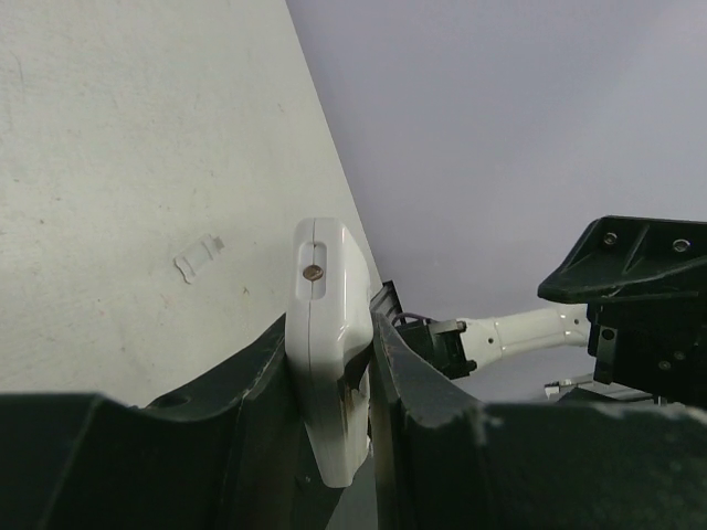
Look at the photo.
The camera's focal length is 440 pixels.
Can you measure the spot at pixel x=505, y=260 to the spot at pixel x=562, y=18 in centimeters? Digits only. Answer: 39.1
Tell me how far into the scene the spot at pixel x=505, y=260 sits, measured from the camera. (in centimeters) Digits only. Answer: 76.6
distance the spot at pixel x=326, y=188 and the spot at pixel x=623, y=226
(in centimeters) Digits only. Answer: 50.7
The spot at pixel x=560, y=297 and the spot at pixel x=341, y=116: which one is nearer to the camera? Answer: spot at pixel x=560, y=297
